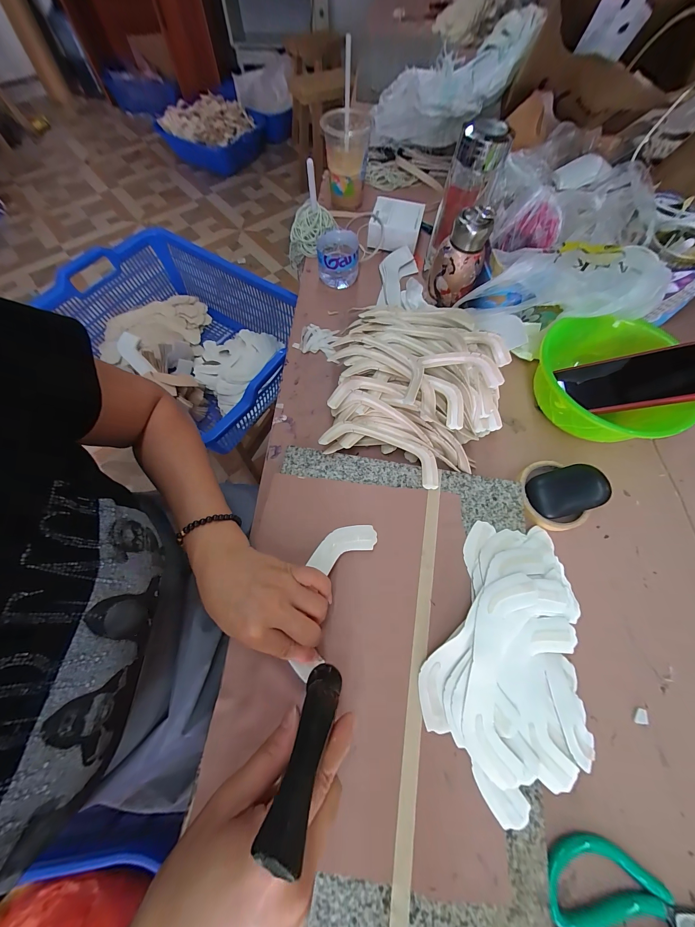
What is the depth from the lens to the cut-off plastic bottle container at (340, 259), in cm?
51.8
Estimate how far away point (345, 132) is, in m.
0.499
